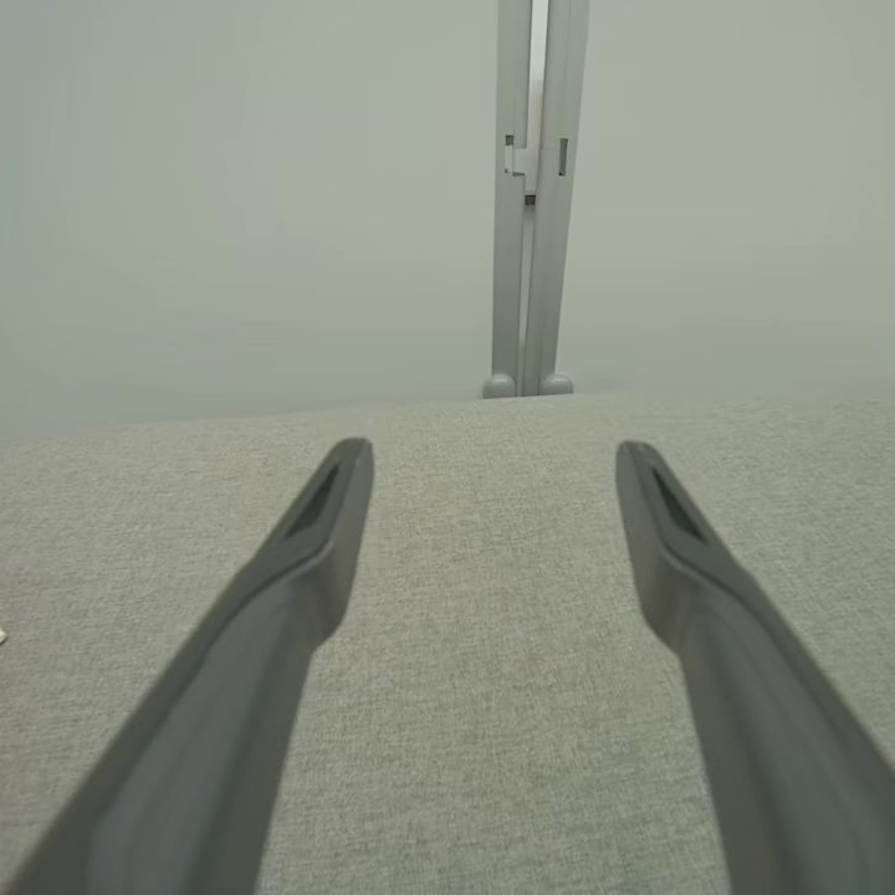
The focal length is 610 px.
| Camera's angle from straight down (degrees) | 58 deg |
